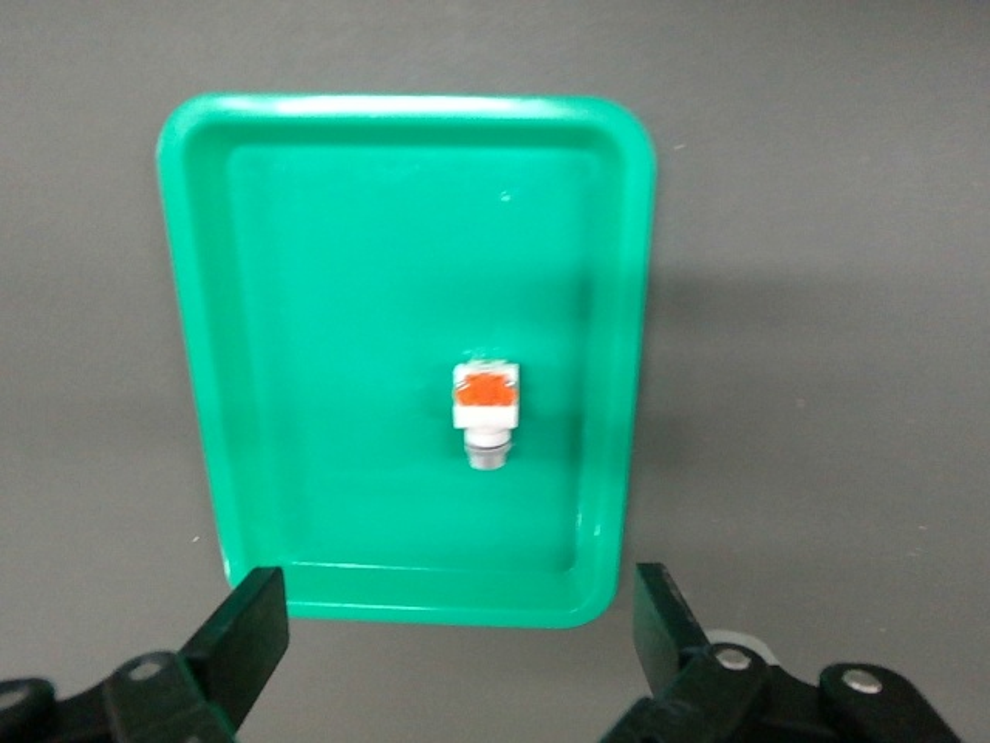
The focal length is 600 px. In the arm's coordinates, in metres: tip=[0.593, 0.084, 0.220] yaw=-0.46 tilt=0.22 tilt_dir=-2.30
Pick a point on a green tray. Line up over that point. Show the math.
Green tray: at (385, 232)
Where the gripper would land: (500, 384)
Error right in the image ≈ -0.066 m
Error up in the image ≈ 0.087 m
Image right, in the arm's axes = (cos(yaw), sin(yaw)) = (cos(-0.46), sin(-0.46)) = (0.896, -0.444)
Image up, in the arm's axes = (-sin(yaw), cos(yaw)) = (0.444, 0.896)
Move = error right × image right + error up × image up = -0.066 × (0.896, -0.444) + 0.087 × (0.444, 0.896) = (-0.021, 0.107) m
Target = tip + move = (0.593, 0.084) + (-0.021, 0.107) = (0.572, 0.191) m
Length of the move = √((-0.021)² + 0.107²) = 0.109 m
Lined up already (within 0.02 m)? 0.109 ≥ 0.02, so no
